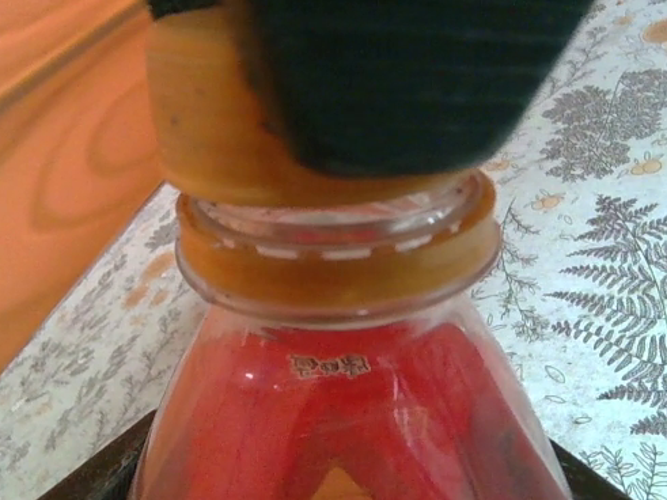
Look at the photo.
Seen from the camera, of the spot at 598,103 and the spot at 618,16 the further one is the spot at 618,16.
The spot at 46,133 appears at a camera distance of 60.7 centimetres.
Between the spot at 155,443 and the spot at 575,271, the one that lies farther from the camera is the spot at 575,271.
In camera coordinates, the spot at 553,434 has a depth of 22.8 centimetres.
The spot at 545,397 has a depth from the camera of 24.2 centimetres.
